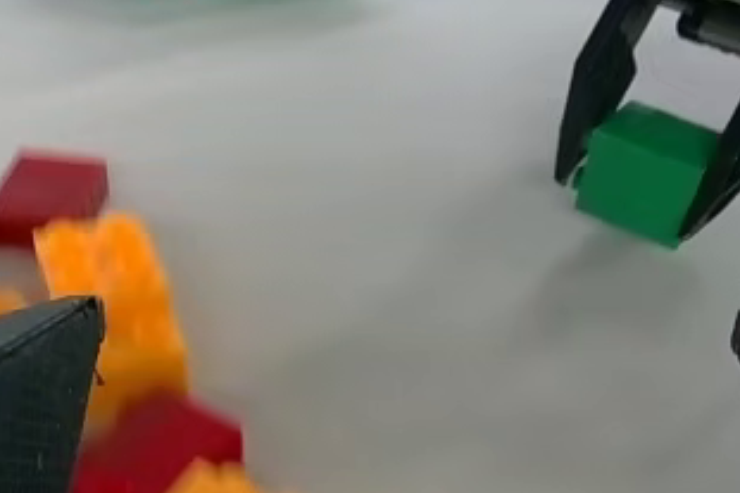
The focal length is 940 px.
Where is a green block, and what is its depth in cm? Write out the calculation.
Location: (648, 153)
Edges: (621, 227), (664, 113)
Size in the image = sqrt((664 - 621)^2 + (227 - 113)^2) = 122 px
Physical size ≈ 4.4 cm
Distance from the camera = focal length * physical size / size in the image = 940 * 4.4 / 122 = 33.9 cm
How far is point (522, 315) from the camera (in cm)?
30.4
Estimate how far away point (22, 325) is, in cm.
8.8
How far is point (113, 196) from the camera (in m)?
0.338
